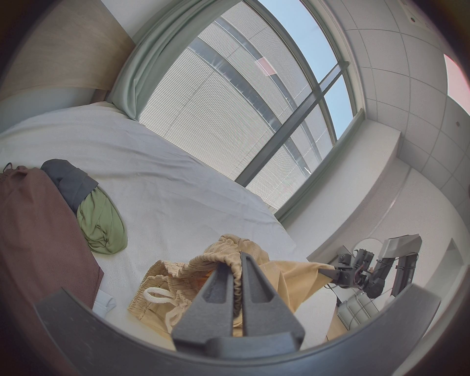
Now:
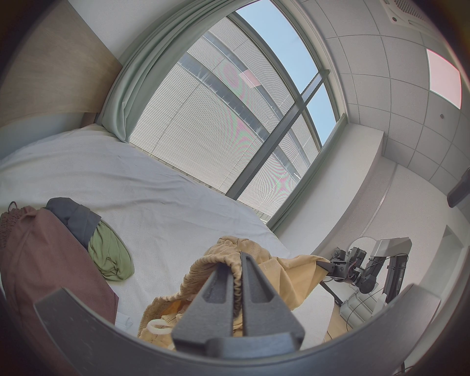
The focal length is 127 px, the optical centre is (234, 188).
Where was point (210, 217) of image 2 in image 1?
[217, 200]
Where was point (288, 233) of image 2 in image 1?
[294, 226]
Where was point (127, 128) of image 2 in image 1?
[137, 106]
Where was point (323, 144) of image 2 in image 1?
[338, 138]
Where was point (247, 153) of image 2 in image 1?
[258, 142]
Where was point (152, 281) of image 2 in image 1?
[146, 258]
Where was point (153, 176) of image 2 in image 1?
[161, 155]
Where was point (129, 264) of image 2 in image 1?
[121, 236]
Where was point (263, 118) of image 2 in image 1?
[276, 109]
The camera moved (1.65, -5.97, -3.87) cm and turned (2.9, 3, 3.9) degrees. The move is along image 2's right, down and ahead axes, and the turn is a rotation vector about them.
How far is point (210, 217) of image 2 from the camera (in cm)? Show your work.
In image 1: (217, 200)
Lens distortion: small
With the camera's turn undone = (217, 200) rotated by (-2.9, -3, -3.9) degrees = (211, 208)
Parallax in y = 208 - 217 = -9 px, too small to triangulate
Depth by eye ≈ 76.5 cm
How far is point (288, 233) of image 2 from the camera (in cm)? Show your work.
In image 1: (294, 226)
Lens distortion: too large to triangulate
Depth by eye ≈ 199.6 cm
